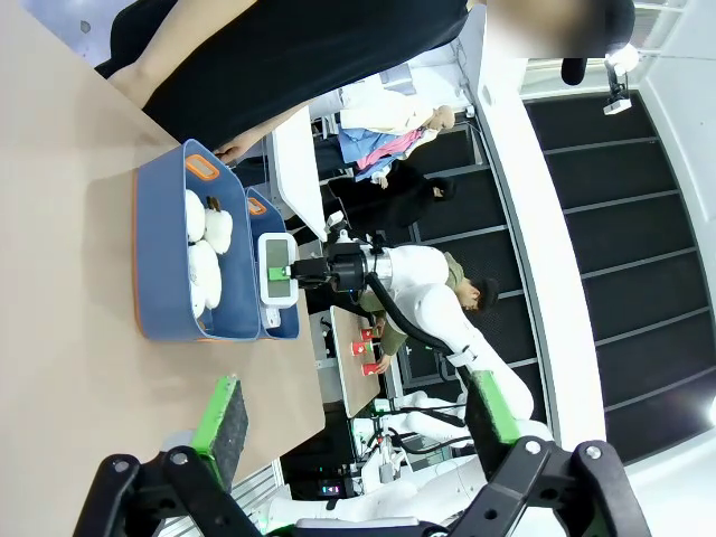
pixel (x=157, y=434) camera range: 45.2 centimeters
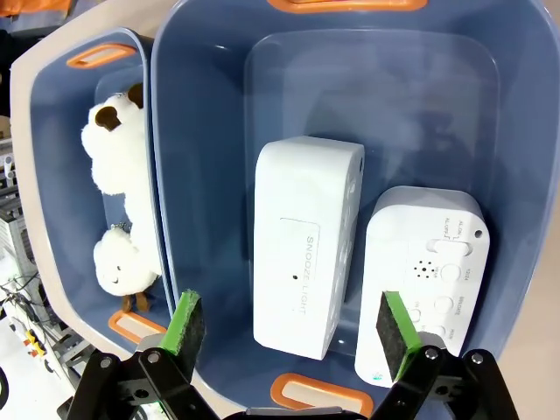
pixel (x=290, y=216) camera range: 16.3 centimeters
